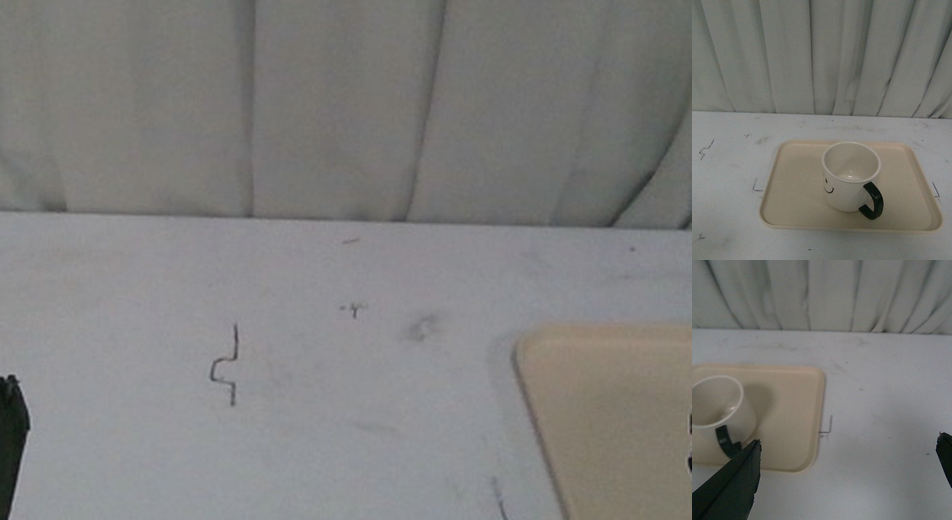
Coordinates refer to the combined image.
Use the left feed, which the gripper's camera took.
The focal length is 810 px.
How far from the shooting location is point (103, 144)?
56.1 centimetres

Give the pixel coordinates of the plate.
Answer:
(632, 468)

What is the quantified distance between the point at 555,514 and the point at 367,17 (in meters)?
0.308

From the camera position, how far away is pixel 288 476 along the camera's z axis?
415 millimetres

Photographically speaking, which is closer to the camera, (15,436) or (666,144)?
(15,436)

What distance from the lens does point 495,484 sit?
422mm

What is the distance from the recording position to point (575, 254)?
0.608 meters

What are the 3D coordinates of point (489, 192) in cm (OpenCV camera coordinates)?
(10.5, -5.1, 60.9)

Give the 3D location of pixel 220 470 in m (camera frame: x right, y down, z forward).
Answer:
(-0.065, 0.108, 0.415)

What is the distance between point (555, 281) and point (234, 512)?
29.3cm

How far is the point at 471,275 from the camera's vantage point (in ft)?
1.890

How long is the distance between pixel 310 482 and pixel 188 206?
266mm

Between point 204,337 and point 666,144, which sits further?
point 666,144

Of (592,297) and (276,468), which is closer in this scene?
(276,468)

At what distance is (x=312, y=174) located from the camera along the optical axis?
58.8 centimetres

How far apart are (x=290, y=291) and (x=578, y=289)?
19.9cm

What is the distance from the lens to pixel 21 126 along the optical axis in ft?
1.805

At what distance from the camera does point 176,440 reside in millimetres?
429
